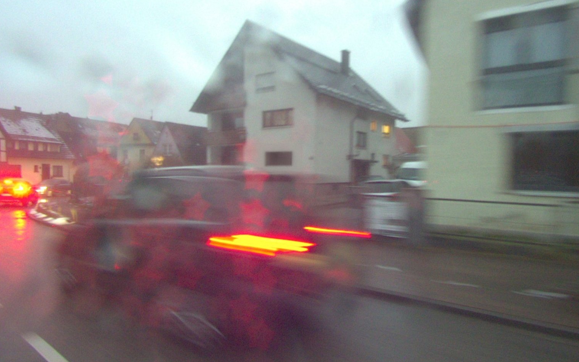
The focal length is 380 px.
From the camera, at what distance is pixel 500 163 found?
905 centimetres

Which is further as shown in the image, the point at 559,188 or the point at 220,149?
the point at 220,149

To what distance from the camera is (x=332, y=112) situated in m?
27.4

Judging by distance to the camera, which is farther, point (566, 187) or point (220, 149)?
point (220, 149)

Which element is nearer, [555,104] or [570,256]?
[570,256]

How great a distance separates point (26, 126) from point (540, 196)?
51389 millimetres

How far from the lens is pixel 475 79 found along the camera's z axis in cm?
924

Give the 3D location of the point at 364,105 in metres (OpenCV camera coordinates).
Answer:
(5.71, -5.61, 29.27)

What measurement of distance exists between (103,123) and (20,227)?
2236 inches

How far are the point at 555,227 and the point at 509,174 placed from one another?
1405mm

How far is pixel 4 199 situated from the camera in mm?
22482

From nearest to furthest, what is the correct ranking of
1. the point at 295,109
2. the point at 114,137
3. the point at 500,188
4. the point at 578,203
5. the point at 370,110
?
the point at 578,203
the point at 500,188
the point at 295,109
the point at 370,110
the point at 114,137

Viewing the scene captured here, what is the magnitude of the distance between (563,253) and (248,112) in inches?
972

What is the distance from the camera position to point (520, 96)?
29.0 feet

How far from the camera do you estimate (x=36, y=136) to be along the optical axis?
43.7 m

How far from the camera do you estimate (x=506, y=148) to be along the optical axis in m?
8.96

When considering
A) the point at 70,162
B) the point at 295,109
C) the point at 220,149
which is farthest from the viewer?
the point at 70,162

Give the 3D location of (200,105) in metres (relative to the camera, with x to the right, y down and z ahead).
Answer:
(-7.51, -6.16, 31.81)

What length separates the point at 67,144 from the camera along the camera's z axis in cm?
5005

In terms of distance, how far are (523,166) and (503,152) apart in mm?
510

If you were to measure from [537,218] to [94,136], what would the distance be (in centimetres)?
6225

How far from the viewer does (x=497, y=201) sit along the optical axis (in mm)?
9103

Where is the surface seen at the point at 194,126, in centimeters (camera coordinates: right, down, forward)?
(-1047, -586, 4140)
